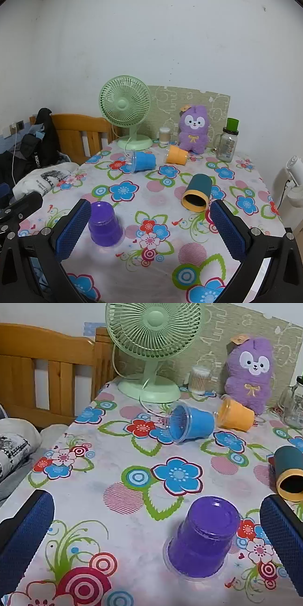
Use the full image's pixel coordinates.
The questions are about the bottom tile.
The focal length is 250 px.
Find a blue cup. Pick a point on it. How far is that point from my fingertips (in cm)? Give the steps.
Where the fingertips would meet: at (155, 485), depth ≈ 13.1 cm
Blue cup: at (190, 423), depth ≈ 45.0 cm
Forward = object depth − fingertip depth = 45.0 − 13.1 = 31.9 cm
Right of the fingertips ≈ 6.5 cm
Down from the fingertips ≈ -3.0 cm
Total distance = √(forward² + right² + down²) = √(31.9² + 6.5² + (-3.0)²) = 32.7 cm
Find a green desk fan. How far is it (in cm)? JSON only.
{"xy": [153, 332], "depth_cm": 51.4}
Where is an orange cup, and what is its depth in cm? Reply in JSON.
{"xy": [235, 414], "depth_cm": 53.5}
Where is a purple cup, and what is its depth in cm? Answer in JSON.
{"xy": [203, 537], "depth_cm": 20.8}
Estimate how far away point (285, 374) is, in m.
0.717
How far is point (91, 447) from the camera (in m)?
0.423
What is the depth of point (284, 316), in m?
0.639
